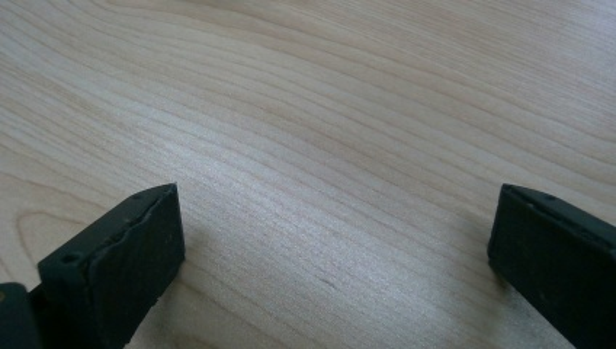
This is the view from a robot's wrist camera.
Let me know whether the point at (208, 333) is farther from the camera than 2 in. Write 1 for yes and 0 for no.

1

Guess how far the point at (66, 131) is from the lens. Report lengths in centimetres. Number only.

11.6

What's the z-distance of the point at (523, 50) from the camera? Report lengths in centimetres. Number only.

13.5

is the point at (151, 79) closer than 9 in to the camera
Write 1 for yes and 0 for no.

1

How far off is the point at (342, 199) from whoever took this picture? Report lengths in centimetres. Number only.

10.4

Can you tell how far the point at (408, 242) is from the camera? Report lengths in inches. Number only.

3.8

